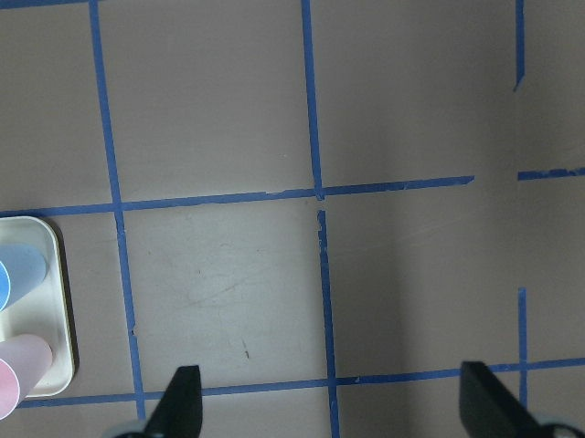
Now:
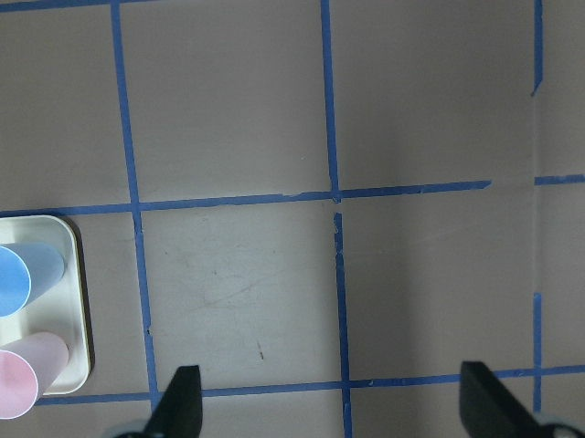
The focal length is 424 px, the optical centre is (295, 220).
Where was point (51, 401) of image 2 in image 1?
[34, 404]
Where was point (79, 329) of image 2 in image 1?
[62, 331]
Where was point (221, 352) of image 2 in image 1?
[207, 352]
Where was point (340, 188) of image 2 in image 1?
[323, 185]
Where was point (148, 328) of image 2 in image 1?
[132, 328]
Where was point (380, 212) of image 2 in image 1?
[364, 209]
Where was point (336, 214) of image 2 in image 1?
[320, 212]
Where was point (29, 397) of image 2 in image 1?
[11, 400]
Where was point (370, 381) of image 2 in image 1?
[356, 379]
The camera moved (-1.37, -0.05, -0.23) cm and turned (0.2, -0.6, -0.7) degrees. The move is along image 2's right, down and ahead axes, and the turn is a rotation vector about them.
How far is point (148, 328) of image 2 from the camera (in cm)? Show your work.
In image 1: (132, 328)
Lens distortion: small
Without the rotation = (132, 328) rotated by (-0.2, 0.6, 0.7) degrees = (136, 327)
Shift in x = 136 - 148 = -12 px
Pixels from centre = 136 - 295 = -159 px
Depth = (focal length * move right - pixels from centre * move ahead) / shift = (424 * (-1.37) - (-159) * (-0.23)) / (-12) = (-580.88 - 36.57) / (-12) = -617.45 / (-12) = 51.5 cm
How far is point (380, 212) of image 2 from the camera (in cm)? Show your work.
In image 1: (364, 209)
Lens distortion: small
Without the rotation = (364, 209) rotated by (-0.2, 0.6, 0.7) degrees = (369, 211)
Shift in x = 369 - 380 = -11 px
Pixels from centre = 369 - 295 = 74 px
Depth = (focal length * move right - pixels from centre * move ahead) / shift = (424 * (-1.37) - 74 * (-0.23)) / (-11) = (-580.88 - (-17.02)) / (-11) = -563.86 / (-11) = 51.3 cm
